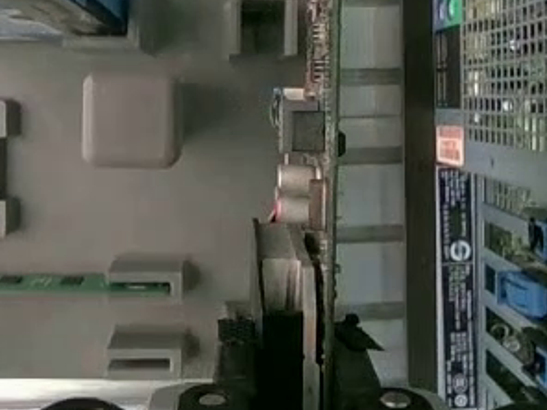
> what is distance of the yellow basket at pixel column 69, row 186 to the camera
There isn't a yellow basket in this view.
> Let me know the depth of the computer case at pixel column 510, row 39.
10.1 inches.
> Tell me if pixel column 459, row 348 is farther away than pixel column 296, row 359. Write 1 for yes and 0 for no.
1
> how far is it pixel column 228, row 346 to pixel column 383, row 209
It's about 9.7 inches.
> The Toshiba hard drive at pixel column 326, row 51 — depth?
I can't find the Toshiba hard drive in this picture.
